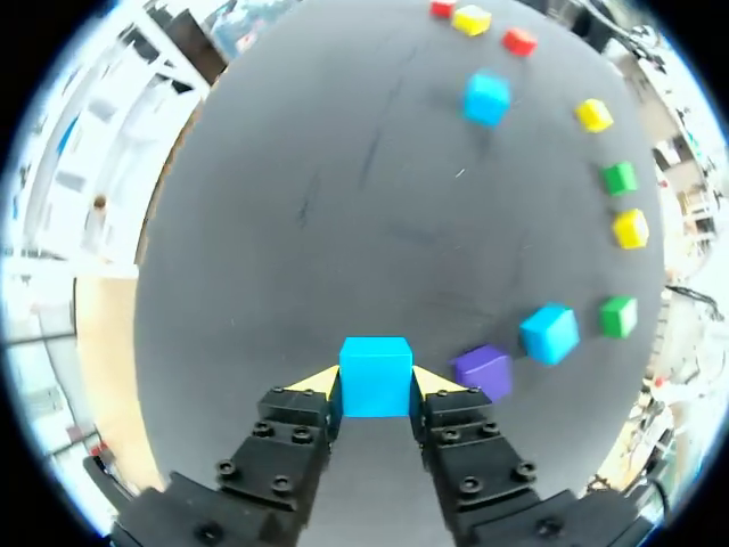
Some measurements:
Please identify which of the point at (301, 146) and the light blue cube @ (376, 375) is nearest the camera. Pretty sure it's the light blue cube @ (376, 375).
From the camera's point of view, which is nearer: the point at (549, 324) or the point at (180, 313)? The point at (549, 324) is closer to the camera.
Please tell me the depth of the point at (534, 344) as seen from the camera. Answer in inches. Roughly is fine. It's roughly 6 in from the lens.
Can you tell how far the point at (313, 239) is from the camera (inches)? Roughly is fine. Estimated at 6 in.
